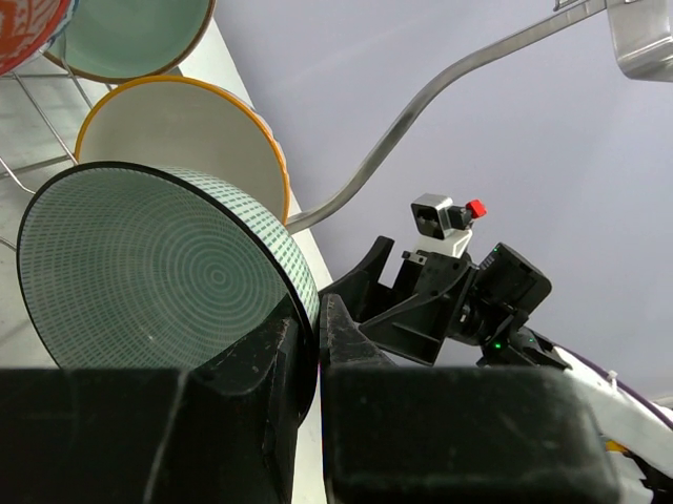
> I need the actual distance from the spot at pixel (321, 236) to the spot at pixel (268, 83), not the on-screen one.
27.7cm
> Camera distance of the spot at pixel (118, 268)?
16.0cm
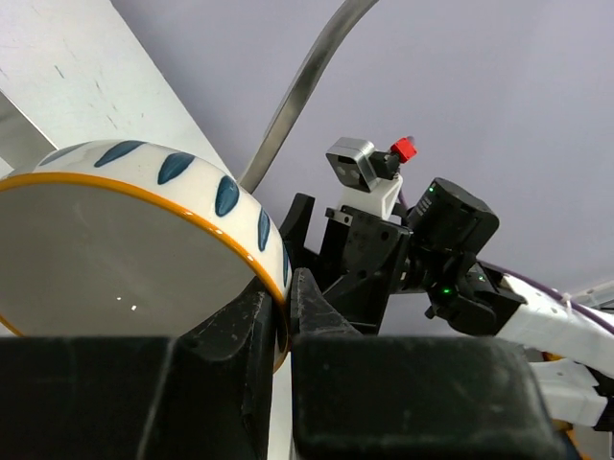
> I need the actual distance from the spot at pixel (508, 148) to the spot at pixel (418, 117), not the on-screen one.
15.9cm
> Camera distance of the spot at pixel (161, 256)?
15.9cm
